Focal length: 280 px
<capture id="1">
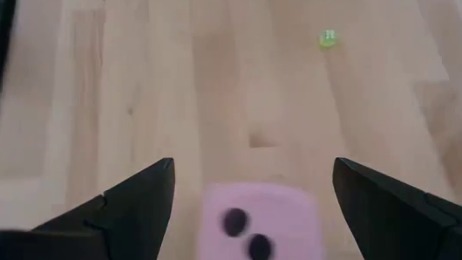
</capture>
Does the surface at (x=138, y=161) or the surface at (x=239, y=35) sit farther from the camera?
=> The surface at (x=239, y=35)
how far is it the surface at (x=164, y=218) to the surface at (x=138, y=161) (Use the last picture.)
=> Roughly 16.5 cm
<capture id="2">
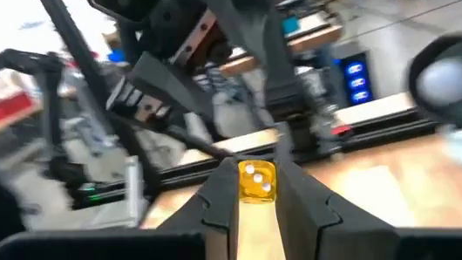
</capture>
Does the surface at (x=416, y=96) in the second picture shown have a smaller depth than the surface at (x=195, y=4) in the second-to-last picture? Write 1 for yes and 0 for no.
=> 0
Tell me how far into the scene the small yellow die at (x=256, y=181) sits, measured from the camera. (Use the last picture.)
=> Roughly 9.1 cm
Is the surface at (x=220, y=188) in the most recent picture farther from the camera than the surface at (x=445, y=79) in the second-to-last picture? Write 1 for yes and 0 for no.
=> 0
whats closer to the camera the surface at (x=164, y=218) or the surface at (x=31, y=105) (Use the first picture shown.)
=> The surface at (x=164, y=218)
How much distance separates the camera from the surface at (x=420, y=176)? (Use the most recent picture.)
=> Roughly 40.8 cm
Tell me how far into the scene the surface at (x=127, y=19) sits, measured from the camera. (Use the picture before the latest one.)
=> Roughly 30.2 cm
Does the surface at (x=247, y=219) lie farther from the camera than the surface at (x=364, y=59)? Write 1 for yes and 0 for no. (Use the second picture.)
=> 0
